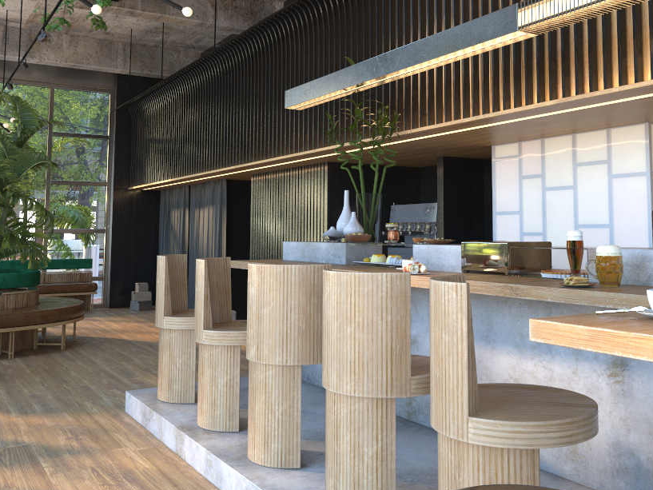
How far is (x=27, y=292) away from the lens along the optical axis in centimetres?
823

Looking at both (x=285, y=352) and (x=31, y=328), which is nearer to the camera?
(x=285, y=352)

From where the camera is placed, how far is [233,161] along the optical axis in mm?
8488

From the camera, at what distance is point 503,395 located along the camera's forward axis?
247 cm

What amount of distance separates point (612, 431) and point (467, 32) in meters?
2.19

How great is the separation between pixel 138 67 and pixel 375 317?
33.9 ft

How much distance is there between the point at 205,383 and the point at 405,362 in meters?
1.82

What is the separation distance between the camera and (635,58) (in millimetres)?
3562

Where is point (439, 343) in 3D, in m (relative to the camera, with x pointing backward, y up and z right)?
(-2.30, -0.31, 0.37)

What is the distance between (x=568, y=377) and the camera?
3.29 metres

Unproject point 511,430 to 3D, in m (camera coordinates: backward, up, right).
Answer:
(-2.13, -0.55, 0.55)

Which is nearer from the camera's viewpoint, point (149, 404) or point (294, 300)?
point (294, 300)

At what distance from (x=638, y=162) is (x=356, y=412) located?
302 centimetres

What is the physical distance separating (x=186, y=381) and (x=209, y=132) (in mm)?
4999

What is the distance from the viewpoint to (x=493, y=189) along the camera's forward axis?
6042 millimetres

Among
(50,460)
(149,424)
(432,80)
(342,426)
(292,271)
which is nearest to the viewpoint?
(342,426)

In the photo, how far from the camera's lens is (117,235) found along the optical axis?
41.3 feet

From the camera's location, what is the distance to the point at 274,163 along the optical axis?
306 inches

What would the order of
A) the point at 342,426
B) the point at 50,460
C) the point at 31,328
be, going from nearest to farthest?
the point at 342,426 → the point at 50,460 → the point at 31,328

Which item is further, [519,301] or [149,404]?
[149,404]

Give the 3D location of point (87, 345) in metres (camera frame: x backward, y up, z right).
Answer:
(-8.47, -1.12, -2.69)

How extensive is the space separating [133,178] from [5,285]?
481cm

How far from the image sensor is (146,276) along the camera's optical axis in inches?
505
